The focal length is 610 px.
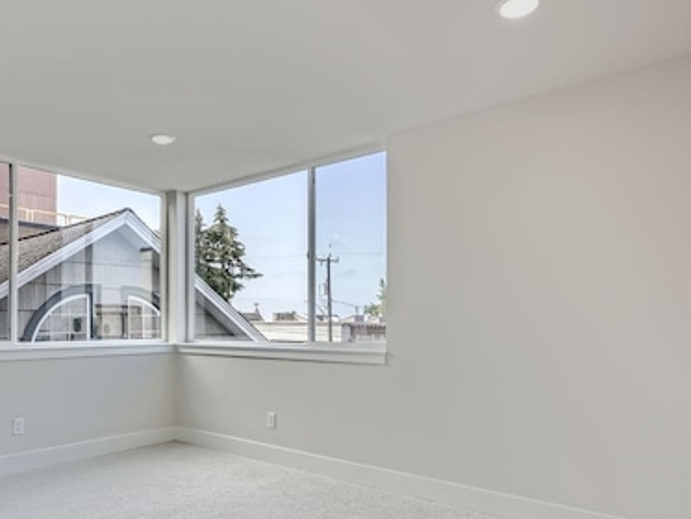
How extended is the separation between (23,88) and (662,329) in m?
3.38

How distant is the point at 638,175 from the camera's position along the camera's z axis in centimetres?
317

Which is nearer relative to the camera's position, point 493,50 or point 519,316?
point 493,50

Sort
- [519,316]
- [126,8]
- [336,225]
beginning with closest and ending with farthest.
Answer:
[126,8]
[519,316]
[336,225]

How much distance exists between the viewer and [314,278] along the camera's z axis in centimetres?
464

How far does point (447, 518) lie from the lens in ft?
11.0

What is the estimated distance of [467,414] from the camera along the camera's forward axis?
142 inches

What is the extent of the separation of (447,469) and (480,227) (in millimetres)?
1438

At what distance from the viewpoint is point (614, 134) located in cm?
325

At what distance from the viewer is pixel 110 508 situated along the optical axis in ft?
10.6

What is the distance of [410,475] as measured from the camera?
3.78 m

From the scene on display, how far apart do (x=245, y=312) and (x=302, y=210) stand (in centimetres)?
102

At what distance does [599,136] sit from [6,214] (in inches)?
153

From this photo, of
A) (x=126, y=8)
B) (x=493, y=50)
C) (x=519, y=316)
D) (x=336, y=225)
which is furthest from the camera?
(x=336, y=225)

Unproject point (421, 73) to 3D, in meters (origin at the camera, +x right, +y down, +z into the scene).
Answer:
(0.35, -0.91, 3.16)

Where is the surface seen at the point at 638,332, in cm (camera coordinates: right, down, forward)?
(138, 36, 312)

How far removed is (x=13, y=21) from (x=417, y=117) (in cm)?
227

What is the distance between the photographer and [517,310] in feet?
11.4

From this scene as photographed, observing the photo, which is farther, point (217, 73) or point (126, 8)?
point (217, 73)

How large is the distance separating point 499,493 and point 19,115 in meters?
3.52

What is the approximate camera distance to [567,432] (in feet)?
10.7

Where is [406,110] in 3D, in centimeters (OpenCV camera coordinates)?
(33, -85, 368)

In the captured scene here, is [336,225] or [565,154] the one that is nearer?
[565,154]
